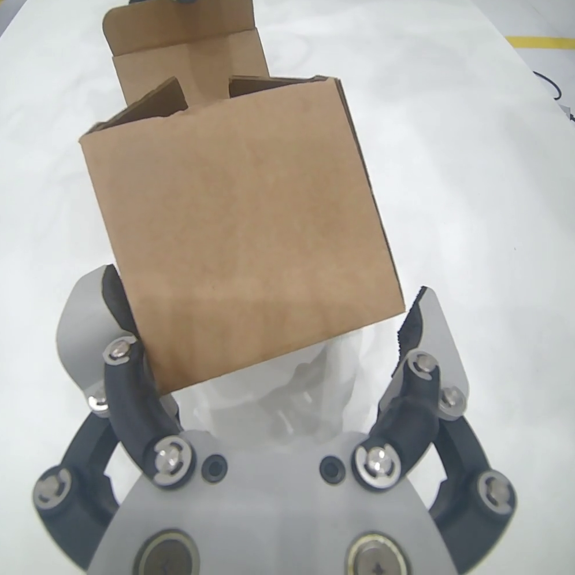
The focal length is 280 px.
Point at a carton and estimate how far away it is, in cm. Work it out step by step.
Position in the image: (237, 203)
Edges: (101, 213), (355, 136)
Apparent size = sqrt((355 - 101)**2 + (213 - 136)**2) = 265 px
Physical size ~ 8.6 cm
Distance = focal length * physical size / apparent size = 280 * 8.6 / 265 = 9.1 cm
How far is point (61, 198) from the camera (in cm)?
19.9
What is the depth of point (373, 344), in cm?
15.5
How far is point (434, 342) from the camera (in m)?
0.092
